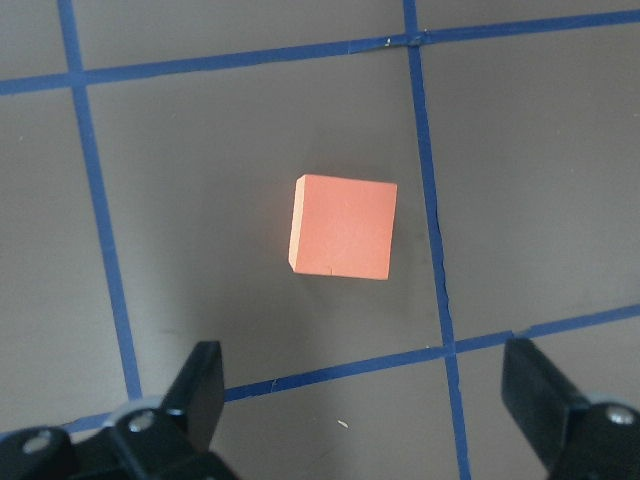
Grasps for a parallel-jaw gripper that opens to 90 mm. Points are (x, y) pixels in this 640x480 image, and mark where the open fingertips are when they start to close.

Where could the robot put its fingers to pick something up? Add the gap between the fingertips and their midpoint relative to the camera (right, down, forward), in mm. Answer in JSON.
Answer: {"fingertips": [[280, 220], [396, 230]], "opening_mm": 81, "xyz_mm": [8, -8, 321]}

